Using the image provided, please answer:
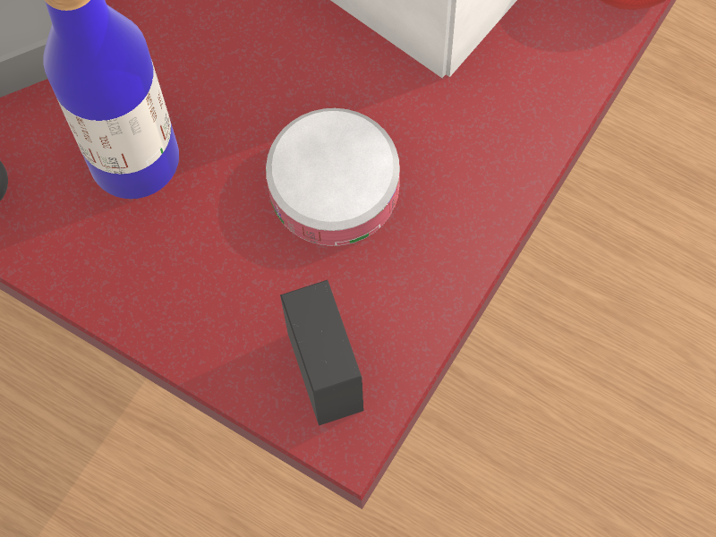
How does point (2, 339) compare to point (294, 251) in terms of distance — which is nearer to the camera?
point (294, 251)

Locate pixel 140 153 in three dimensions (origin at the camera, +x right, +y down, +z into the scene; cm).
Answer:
(-13.4, -7.1, 90.7)

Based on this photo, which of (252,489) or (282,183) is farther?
(252,489)

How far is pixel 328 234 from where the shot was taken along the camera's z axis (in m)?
0.93

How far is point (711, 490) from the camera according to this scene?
1.58 metres

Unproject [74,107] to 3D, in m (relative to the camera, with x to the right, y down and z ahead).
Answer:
(-0.163, -0.092, 0.846)

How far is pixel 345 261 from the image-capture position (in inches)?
37.20

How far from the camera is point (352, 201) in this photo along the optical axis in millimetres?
921

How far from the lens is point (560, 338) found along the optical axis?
164.1cm

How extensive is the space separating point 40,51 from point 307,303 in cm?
26.4

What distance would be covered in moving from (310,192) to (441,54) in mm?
131

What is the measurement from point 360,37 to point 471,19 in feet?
0.29

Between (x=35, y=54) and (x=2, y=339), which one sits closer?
(x=35, y=54)

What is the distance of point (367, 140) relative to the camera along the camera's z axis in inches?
36.85

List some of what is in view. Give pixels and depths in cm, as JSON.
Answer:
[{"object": "box", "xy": [323, 352], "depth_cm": 84.5}]

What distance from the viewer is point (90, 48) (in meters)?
0.80

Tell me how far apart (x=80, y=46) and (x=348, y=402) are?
260 millimetres

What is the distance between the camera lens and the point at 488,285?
938 millimetres
